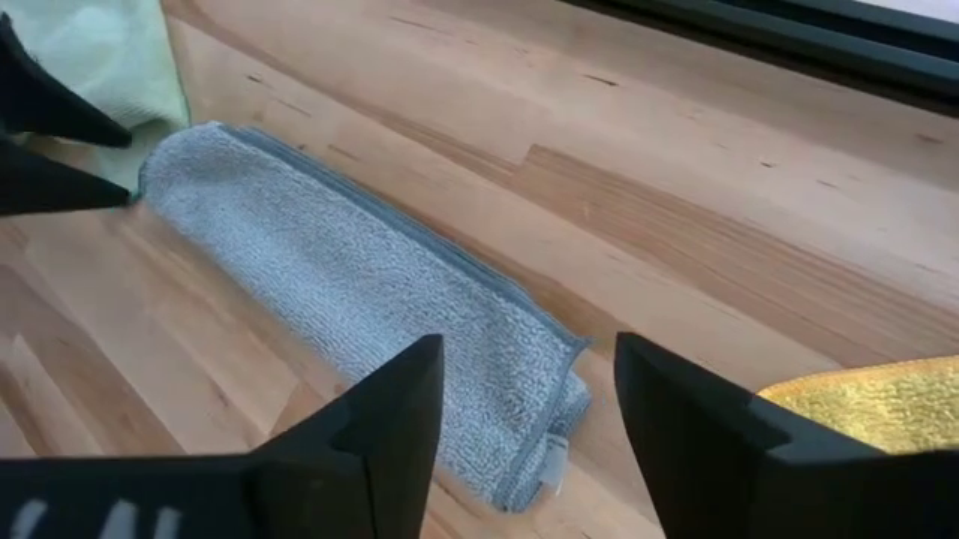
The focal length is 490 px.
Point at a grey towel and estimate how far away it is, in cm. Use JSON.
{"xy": [367, 283], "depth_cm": 24.9}
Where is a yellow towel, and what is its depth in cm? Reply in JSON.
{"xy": [887, 404], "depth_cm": 16.4}
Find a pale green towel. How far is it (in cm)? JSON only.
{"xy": [95, 39], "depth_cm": 35.2}
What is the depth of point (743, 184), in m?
0.200
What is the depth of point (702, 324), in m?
0.196
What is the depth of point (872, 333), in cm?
17.4
